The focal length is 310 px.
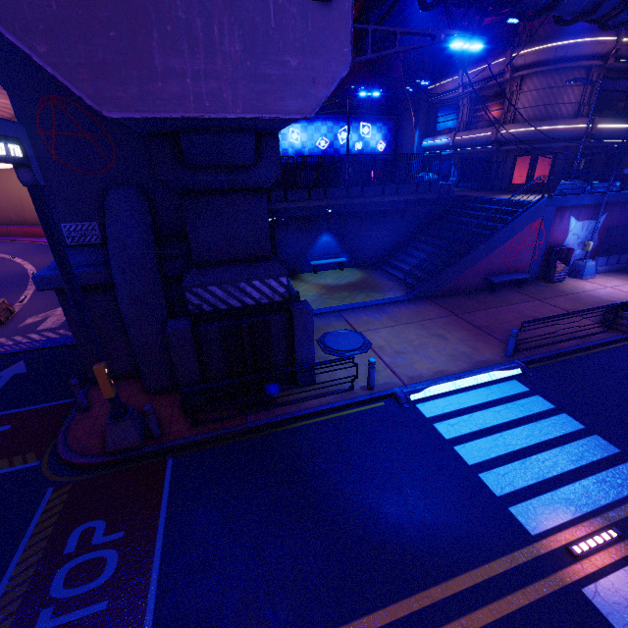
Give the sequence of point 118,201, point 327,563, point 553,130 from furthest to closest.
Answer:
point 553,130 > point 118,201 > point 327,563

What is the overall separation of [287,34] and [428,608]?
9356 mm

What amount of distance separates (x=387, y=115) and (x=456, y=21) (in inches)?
871

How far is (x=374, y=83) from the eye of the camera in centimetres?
2423

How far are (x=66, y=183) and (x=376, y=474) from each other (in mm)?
11207

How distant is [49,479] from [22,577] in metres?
2.27

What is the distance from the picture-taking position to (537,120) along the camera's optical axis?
2270 cm

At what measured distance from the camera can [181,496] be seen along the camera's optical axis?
7.05 m

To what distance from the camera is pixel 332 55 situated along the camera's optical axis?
507 cm

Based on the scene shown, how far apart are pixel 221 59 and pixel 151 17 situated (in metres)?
0.96

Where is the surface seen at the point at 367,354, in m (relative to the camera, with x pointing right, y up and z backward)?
(2.01, -1.53, -11.77)

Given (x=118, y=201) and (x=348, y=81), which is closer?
(x=118, y=201)

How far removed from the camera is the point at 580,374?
10.6m

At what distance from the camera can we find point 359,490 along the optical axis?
704 centimetres

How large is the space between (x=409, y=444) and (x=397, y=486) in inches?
52.1

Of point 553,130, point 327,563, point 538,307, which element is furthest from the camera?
point 553,130

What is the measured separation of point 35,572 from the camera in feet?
18.9

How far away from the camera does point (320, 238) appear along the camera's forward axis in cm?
2038

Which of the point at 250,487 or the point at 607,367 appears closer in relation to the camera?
the point at 250,487

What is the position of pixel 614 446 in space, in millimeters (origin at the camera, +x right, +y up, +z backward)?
(7550, -3338, -7883)

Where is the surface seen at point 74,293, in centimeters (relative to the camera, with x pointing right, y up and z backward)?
(-504, 42, -659)

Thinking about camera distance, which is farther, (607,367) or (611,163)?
(611,163)

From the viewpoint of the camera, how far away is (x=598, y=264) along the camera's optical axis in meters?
19.2
